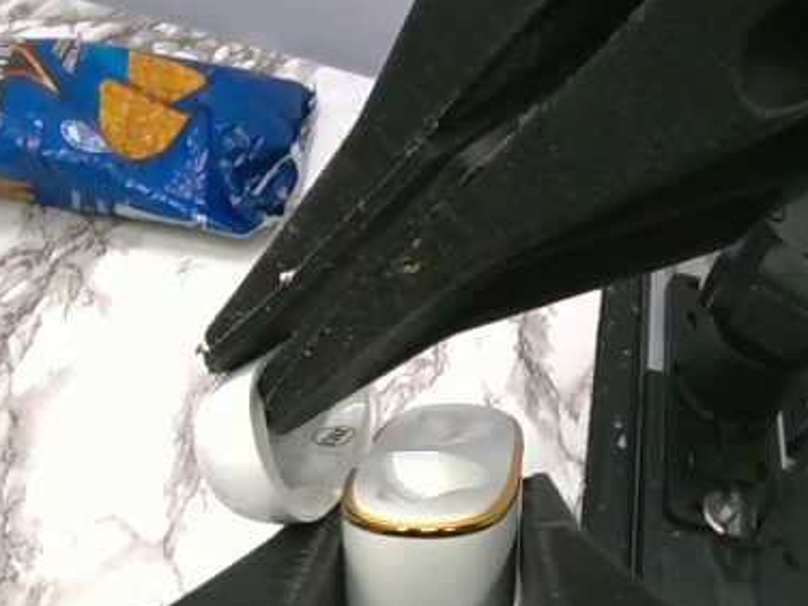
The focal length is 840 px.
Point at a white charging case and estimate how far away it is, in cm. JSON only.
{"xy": [430, 592], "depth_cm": 10.4}
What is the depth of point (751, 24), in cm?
6.6
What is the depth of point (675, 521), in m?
0.459
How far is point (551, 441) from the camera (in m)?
0.480
